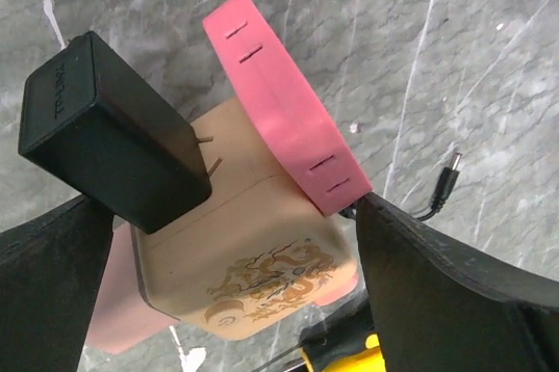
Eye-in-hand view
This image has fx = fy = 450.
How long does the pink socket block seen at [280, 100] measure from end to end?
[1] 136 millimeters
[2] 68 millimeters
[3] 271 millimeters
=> [2] 68 millimeters
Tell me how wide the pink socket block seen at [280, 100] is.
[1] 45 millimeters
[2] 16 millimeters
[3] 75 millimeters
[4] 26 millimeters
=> [2] 16 millimeters
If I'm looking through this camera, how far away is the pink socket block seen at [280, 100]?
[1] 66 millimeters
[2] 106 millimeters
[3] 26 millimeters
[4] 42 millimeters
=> [2] 106 millimeters
